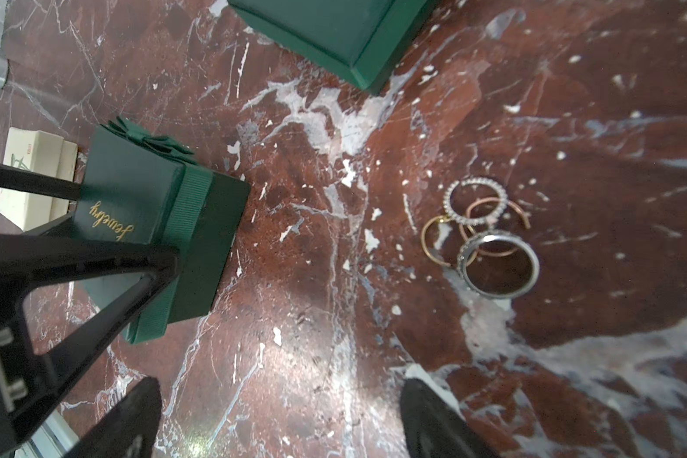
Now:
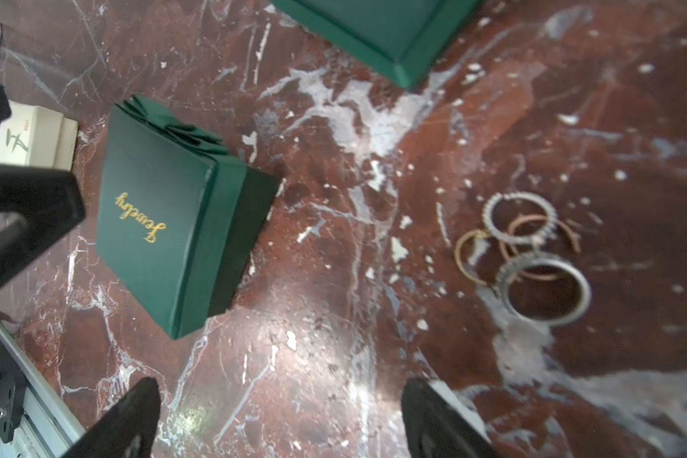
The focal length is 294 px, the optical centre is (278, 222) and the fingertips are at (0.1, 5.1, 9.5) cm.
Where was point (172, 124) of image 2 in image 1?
[148, 136]
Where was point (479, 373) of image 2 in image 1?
[450, 352]
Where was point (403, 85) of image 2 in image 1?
[363, 88]
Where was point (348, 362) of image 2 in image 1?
[331, 353]
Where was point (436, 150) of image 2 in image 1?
[399, 145]
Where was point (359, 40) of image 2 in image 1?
[318, 50]
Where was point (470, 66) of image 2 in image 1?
[425, 68]
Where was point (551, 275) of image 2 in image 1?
[506, 252]
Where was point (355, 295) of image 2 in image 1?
[334, 287]
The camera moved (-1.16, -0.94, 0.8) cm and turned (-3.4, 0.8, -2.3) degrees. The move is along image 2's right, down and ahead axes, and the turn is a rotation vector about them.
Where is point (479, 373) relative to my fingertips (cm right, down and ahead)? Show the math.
In image 1: (450, 352)
Lens distortion: small
Corrected for the turn = (450, 352) rotated by (3.4, -0.8, 2.3) degrees = (436, 337)
Parallax in x = 436 - 479 = -43 px
Pixels from centre = 436 - 278 = 158 px
Depth = (focal length * move right - pixels from centre * move ahead) / parallax = (294 * (-1.16) - 158 * 0.8) / (-43) = (-341.04 - 126.4) / (-43) = -467.44 / (-43) = 10.9 cm
Right of the camera ~ 7.5 cm
Down from the camera ~ 5.2 cm
Offset = (right, down, depth) - fingertips = (7.5, 5.2, 10.9) - (0.1, 5.1, 9.5) = (7.4, 0.1, 1.4) cm
Is that point where the fingertips would close? no
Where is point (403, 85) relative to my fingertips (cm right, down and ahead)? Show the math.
In image 1: (363, 88)
Lens distortion: small
Corrected for the turn = (363, 88) rotated by (3.4, -0.8, 2.3) degrees = (367, 71)
Parallax in x = 367 - 403 = -36 px
Pixels from centre = 367 - 278 = 89 px
Depth = (focal length * move right - pixels from centre * move ahead) / parallax = (294 * (-1.16) - 89 * 0.8) / (-36) = (-341.04 - 71.2) / (-36) = -412.24 / (-36) = 11.5 cm
Right of the camera ~ 4.9 cm
Down from the camera ~ -5.0 cm
Offset = (right, down, depth) - fingertips = (4.9, -5.0, 11.5) - (0.1, 5.1, 9.5) = (4.8, -10.1, 2.0) cm
Is that point where the fingertips would close? no
